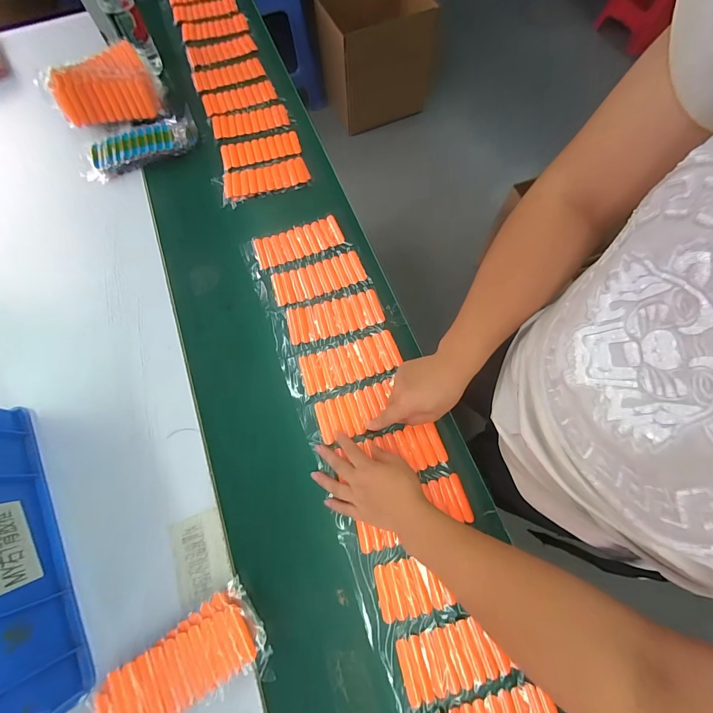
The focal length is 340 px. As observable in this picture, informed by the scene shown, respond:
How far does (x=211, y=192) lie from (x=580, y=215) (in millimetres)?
631

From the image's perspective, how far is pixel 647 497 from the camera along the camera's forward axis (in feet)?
0.647

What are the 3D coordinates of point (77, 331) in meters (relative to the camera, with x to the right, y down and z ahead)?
(-0.476, -0.042, 0.587)

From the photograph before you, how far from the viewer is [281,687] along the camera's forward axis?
1.299 ft

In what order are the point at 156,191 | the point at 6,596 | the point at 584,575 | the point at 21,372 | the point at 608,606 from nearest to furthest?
1. the point at 608,606
2. the point at 6,596
3. the point at 584,575
4. the point at 21,372
5. the point at 156,191

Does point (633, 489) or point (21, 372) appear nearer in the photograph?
point (633, 489)

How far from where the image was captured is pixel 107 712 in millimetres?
375

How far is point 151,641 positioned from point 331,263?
22.44 inches

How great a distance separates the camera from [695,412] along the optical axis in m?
0.181

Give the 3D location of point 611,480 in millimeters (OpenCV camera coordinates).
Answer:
(168, 82, 227)

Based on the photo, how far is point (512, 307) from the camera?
35.9 cm

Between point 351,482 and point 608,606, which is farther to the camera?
point 351,482

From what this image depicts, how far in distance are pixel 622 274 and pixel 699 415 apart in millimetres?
93

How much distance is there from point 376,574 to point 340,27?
6.328 feet

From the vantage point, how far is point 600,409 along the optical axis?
0.772ft

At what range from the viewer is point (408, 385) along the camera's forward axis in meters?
0.417

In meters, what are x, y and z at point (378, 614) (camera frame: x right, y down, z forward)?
(0.027, 0.320, 0.427)

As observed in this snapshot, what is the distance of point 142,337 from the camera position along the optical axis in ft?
1.813

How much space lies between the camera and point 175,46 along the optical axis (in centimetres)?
79.5

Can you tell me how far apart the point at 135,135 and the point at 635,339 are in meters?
0.867

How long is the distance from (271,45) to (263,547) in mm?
1060

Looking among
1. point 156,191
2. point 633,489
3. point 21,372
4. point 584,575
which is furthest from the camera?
point 156,191

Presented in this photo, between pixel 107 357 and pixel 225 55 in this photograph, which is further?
pixel 225 55
